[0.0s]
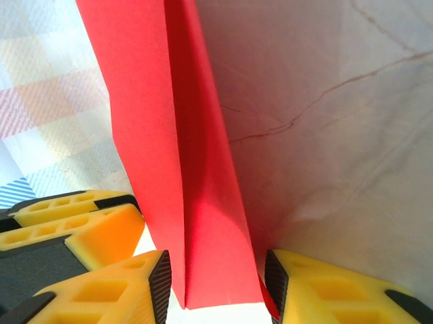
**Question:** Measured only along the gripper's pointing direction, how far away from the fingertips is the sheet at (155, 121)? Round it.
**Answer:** approximately 1 inch

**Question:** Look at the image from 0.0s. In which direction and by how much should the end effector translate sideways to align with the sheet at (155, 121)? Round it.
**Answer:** left: 1 inch

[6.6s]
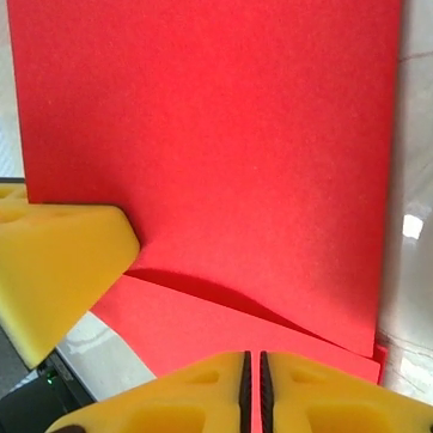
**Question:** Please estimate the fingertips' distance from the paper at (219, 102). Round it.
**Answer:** approximately 2 inches

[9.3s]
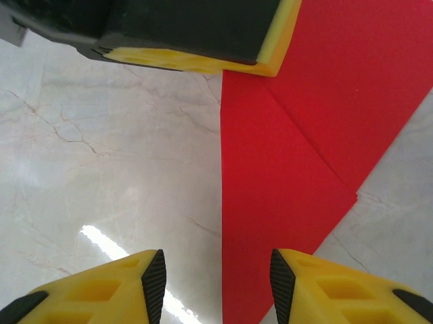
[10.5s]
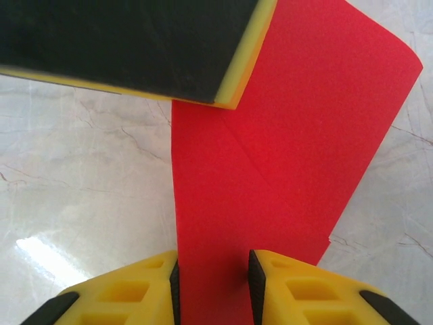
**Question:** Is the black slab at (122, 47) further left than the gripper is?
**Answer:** yes

